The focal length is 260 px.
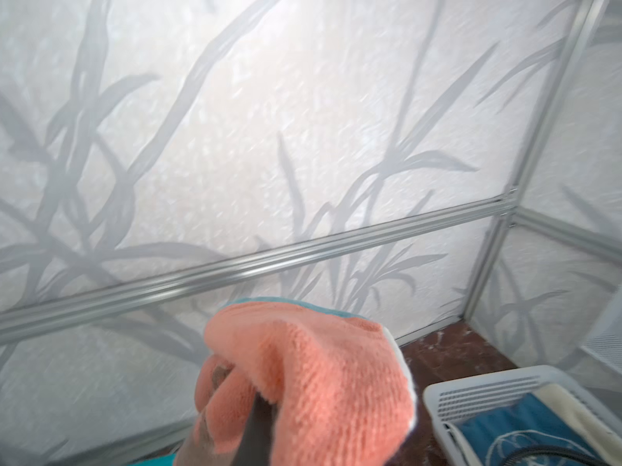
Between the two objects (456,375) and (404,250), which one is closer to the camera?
(404,250)

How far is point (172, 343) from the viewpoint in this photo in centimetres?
48.9

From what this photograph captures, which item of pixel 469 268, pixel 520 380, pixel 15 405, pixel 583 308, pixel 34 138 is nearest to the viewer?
pixel 34 138

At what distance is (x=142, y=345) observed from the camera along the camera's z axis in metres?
0.46

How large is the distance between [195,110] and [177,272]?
246mm

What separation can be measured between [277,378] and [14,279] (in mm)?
474

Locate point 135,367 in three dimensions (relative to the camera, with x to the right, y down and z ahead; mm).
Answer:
(-338, 242, 474)

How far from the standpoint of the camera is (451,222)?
68.8 centimetres

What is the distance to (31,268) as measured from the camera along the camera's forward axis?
0.33 m

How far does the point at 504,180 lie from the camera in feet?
2.41

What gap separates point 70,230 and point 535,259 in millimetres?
1012

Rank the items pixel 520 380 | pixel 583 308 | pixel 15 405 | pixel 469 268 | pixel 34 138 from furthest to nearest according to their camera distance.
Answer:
pixel 469 268
pixel 583 308
pixel 520 380
pixel 15 405
pixel 34 138

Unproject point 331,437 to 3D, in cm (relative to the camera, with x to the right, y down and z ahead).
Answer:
(0.4, 4.4, 6.2)

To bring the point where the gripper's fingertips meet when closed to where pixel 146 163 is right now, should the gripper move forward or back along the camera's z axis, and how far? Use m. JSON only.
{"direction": "forward", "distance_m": 0.251}

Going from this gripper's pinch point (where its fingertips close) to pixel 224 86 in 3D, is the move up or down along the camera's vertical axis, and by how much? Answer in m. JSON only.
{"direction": "up", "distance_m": 0.240}

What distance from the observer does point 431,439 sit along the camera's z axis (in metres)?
0.61

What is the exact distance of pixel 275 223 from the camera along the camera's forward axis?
0.48 m

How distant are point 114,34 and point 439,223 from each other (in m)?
0.69

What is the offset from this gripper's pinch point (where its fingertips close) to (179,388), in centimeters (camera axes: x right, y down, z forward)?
(-27.8, 26.5, 45.2)

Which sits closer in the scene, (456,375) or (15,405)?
(15,405)

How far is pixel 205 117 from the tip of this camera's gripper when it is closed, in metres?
0.36

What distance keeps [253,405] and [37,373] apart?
56.7 centimetres

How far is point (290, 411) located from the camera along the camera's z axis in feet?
0.21

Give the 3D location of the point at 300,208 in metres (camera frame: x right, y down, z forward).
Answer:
(-0.022, -0.043, 0.495)

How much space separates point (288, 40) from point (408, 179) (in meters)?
0.36

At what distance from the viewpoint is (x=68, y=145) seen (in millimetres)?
297

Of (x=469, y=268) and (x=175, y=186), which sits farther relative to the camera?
(x=469, y=268)
